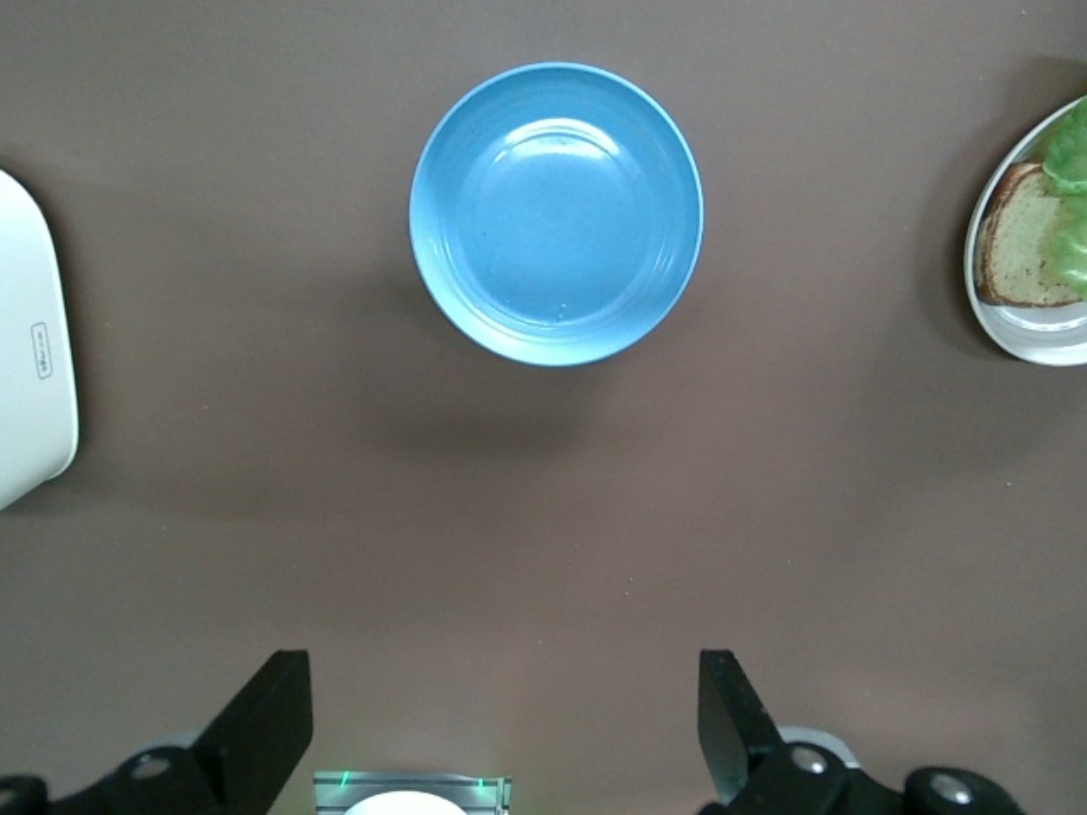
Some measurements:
### Estimate the width of the blue plate at pixel [556, 219]: is it above 8 centimeters?
Yes.

### Is the blue plate at pixel [556, 219] sitting left or right of the bread slice in the photo?
left

